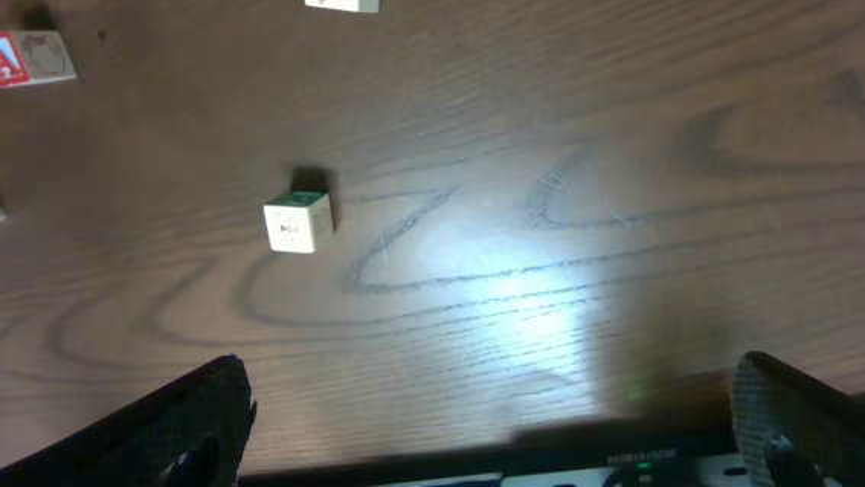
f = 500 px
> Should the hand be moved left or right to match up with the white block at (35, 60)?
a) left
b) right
a
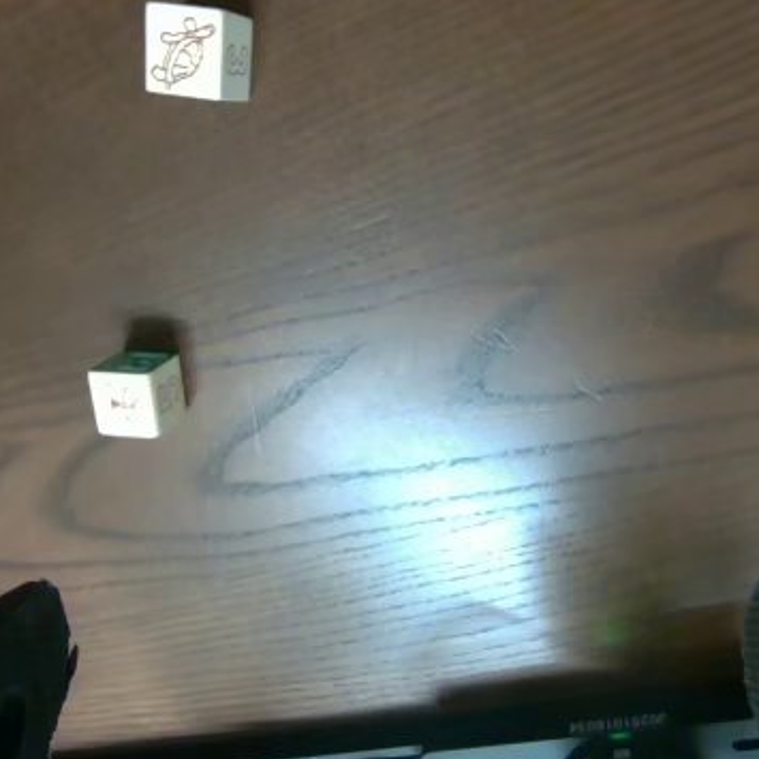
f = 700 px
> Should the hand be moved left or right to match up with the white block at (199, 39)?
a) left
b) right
a
